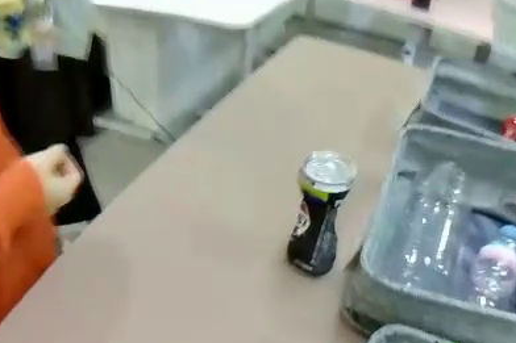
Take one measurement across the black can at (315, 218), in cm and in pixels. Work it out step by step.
True span: about 13.1 cm
Opposite edges: (304, 270), (331, 152)
Span in the image = sqrt((331 - 304)^2 + (270 - 152)^2) = 121 px
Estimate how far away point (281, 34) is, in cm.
307.0
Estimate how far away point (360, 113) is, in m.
0.79
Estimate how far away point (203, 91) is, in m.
2.30
